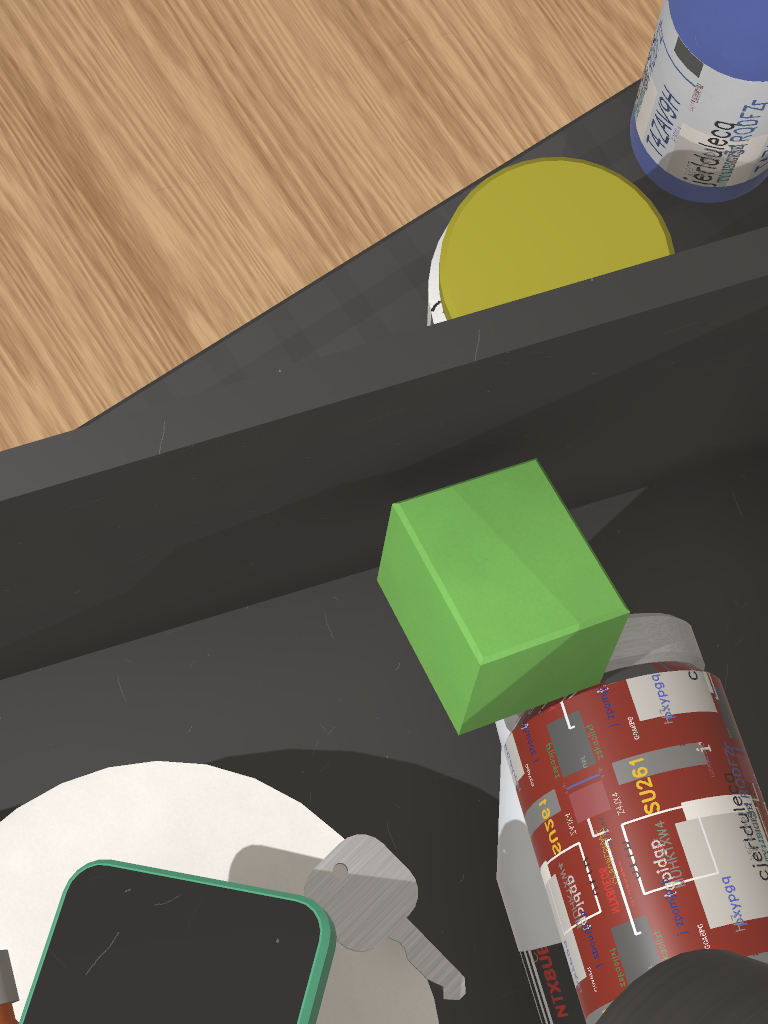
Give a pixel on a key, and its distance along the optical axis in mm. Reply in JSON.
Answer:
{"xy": [378, 907], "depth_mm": 460}

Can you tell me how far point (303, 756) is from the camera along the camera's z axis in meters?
0.593

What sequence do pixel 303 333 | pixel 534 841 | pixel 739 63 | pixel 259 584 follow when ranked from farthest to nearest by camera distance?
1. pixel 303 333
2. pixel 259 584
3. pixel 739 63
4. pixel 534 841

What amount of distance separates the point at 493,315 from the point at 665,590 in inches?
9.02

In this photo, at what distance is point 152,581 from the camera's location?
20.44 inches

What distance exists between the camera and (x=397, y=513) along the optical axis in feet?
1.515

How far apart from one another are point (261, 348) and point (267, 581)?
0.097 m

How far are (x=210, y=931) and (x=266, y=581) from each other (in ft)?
0.572

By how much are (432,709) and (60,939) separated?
0.199 meters

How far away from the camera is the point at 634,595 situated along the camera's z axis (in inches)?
23.73

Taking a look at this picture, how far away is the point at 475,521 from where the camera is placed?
0.462m

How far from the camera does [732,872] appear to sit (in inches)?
18.09

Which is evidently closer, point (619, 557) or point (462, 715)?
point (462, 715)

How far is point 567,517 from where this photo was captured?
46.6 centimetres

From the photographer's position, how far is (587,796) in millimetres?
473

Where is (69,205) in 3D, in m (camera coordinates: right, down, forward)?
(-0.269, -0.262, 1.514)

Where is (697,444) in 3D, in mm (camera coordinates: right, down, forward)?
(100, -22, 565)

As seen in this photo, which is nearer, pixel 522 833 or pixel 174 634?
pixel 522 833
